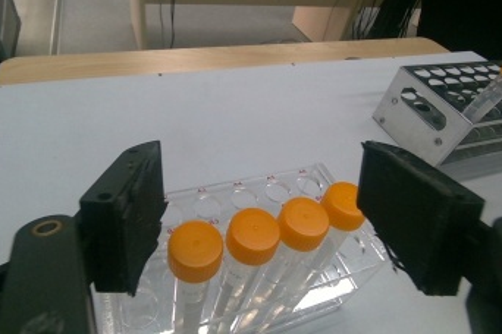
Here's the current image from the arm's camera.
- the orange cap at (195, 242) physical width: 0.7 in
